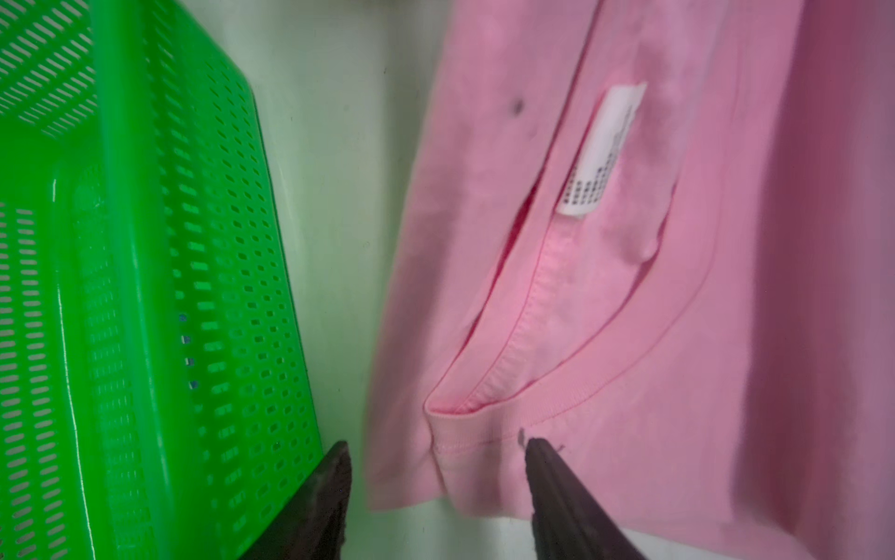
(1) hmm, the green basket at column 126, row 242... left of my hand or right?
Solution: left
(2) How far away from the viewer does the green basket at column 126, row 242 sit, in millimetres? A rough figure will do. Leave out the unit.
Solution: 87
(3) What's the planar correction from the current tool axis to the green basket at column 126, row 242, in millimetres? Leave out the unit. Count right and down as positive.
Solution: (-88, -56)
